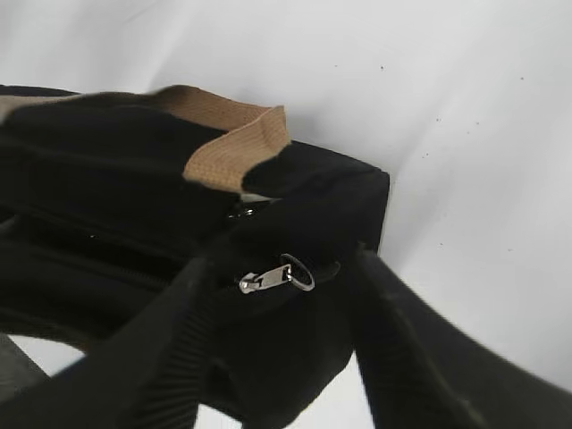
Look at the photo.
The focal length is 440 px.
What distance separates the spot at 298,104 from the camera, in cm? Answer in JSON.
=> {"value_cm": 35.7}
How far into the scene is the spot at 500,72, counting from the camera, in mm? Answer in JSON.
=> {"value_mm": 315}
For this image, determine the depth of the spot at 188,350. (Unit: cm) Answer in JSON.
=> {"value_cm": 7.4}
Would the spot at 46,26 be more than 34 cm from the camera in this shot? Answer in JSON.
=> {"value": true}
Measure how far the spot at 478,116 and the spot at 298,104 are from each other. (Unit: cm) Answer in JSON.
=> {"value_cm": 13.5}
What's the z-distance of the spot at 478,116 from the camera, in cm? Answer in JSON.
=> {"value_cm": 32.0}
